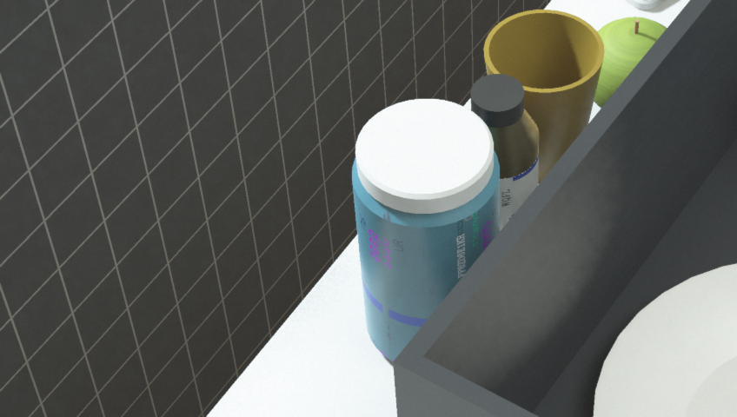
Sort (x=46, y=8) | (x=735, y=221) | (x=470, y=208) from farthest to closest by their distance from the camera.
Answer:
(x=46, y=8) → (x=735, y=221) → (x=470, y=208)

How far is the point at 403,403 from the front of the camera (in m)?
0.793

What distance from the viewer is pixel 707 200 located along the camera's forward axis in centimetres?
104.5

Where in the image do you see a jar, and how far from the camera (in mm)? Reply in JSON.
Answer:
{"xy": [421, 211], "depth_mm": 871}

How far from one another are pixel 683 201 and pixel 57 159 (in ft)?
1.670

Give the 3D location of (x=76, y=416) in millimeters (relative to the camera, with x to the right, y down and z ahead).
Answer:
(-252, 180, 1484)

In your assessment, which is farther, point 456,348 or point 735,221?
point 735,221

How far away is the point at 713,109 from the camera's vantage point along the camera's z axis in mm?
1009

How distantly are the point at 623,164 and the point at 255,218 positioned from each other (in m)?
0.764

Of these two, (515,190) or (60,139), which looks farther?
(60,139)

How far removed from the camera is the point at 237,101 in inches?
59.55

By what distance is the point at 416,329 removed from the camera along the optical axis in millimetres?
941

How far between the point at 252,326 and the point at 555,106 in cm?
76.7

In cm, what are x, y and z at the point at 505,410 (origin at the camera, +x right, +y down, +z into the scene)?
(6.0, 8.9, 75.2)

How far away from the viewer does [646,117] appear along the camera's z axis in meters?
0.906

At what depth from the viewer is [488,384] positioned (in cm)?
86.6

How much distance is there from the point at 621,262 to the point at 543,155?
0.097 meters

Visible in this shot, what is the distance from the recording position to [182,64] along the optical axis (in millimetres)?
1411
